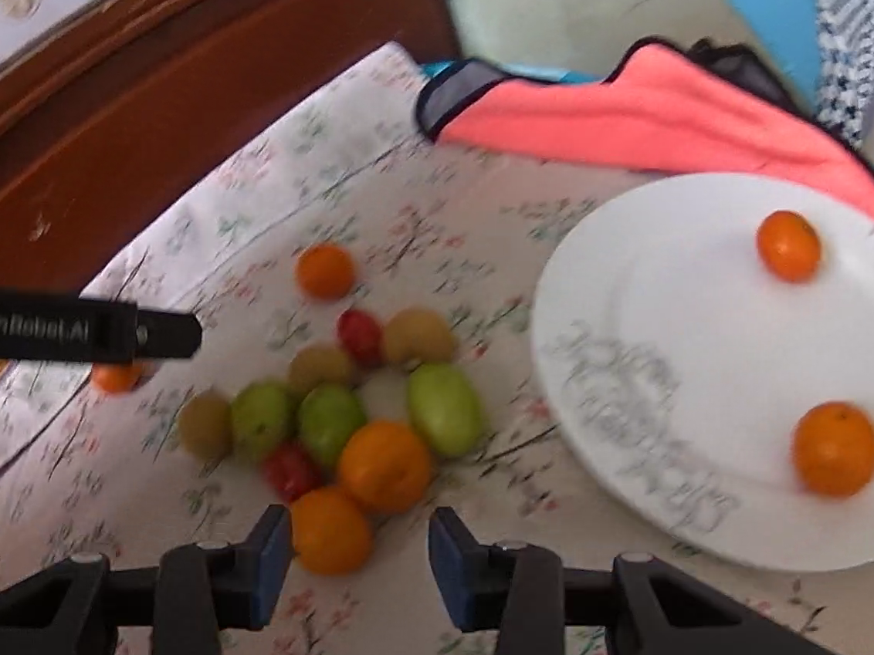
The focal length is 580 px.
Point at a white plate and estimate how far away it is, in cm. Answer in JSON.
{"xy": [678, 362], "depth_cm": 19.7}
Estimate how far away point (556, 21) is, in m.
0.36
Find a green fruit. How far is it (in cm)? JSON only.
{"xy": [442, 400], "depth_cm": 20.2}
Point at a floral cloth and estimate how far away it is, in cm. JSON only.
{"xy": [64, 470], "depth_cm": 28.7}
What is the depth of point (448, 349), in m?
0.23
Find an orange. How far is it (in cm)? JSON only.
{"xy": [836, 445], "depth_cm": 13.0}
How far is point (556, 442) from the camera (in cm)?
19.9
